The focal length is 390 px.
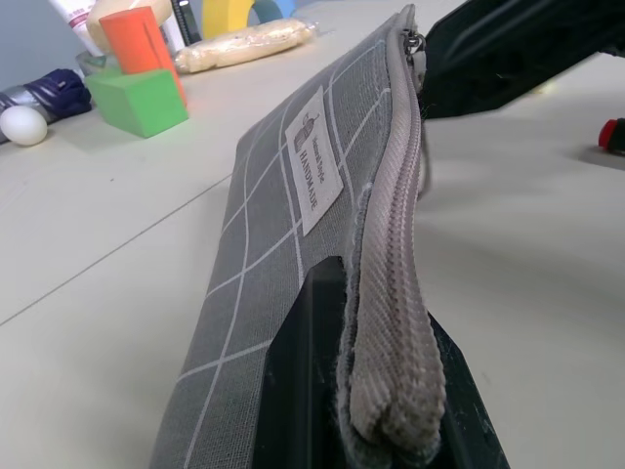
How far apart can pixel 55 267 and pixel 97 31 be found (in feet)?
1.088

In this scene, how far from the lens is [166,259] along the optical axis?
22.2 cm

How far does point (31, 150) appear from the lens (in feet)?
1.411

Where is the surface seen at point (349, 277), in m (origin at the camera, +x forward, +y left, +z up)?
(0.070, -0.007, -0.008)

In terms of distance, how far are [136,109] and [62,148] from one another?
0.366 feet

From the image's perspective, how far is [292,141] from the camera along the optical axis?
0.526ft

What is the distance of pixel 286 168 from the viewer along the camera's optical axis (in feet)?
0.516

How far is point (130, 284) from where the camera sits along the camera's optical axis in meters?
0.210

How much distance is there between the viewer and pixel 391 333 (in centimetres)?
6.1

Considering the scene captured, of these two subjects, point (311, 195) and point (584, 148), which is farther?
point (584, 148)

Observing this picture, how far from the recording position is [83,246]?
0.819 feet

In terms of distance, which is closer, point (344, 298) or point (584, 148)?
point (344, 298)

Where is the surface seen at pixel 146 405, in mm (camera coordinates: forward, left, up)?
(144, 62, -64)

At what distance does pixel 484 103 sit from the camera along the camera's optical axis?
147 millimetres

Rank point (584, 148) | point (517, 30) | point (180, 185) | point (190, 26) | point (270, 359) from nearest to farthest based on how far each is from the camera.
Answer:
point (270, 359) → point (517, 30) → point (584, 148) → point (180, 185) → point (190, 26)

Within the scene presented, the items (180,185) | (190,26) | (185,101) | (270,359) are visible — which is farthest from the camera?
(190,26)

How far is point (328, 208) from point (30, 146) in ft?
1.547

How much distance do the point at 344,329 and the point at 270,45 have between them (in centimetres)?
53.9

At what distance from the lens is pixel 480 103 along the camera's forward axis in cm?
14.7

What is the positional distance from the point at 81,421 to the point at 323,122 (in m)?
0.146

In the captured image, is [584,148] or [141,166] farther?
[141,166]

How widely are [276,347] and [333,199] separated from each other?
6.2 cm

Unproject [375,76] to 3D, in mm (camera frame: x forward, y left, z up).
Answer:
(122, -20, 51)
